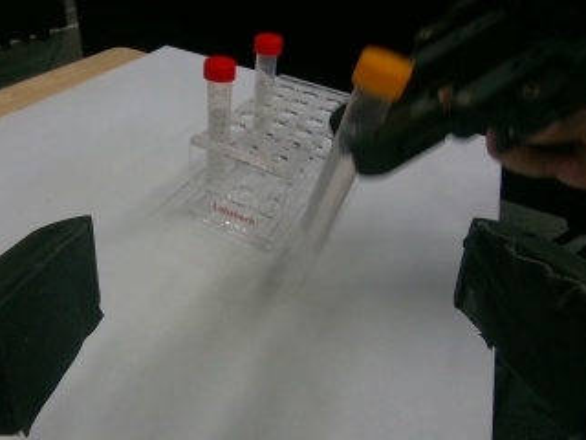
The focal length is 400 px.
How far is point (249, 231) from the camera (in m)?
0.316
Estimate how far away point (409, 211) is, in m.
0.365
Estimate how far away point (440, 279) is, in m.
0.304
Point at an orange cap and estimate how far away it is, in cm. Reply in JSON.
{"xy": [381, 74], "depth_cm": 15.1}
